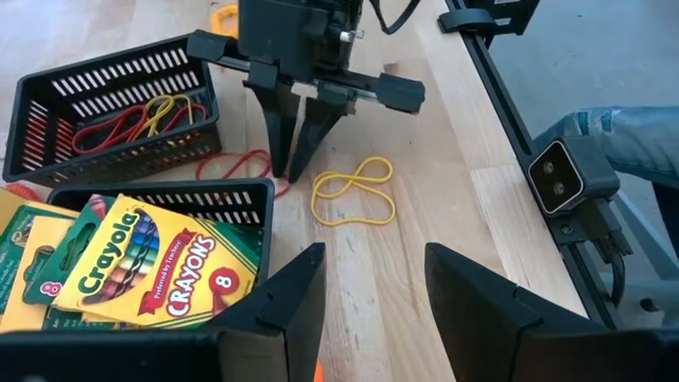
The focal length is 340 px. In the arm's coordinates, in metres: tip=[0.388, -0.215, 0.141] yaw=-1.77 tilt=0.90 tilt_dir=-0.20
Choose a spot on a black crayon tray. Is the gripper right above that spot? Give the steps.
Black crayon tray: pixel (159, 202)
Going straight down, the gripper lands at: (358, 332)
Offset right in the image ≈ -0.138 m
Offset up in the image ≈ 0.079 m
Image right, in the arm's axes = (cos(yaw), sin(yaw)) = (cos(-1.77), sin(-1.77)) = (-0.198, -0.980)
Image up, in the arm's axes = (-sin(yaw), cos(yaw)) = (0.980, -0.198)
Move = offset right * image right + offset up * image up = -0.138 * (-0.198, -0.980) + 0.079 * (0.980, -0.198) = (0.105, 0.120) m
Target = tip + move = (0.388, -0.215) + (0.105, 0.120) = (0.493, -0.095) m
Length of the move = sqrt(0.105^2 + 0.120^2) = 0.159 m
Lined up (within 0.02 m)? 0.159 >= 0.02, so no
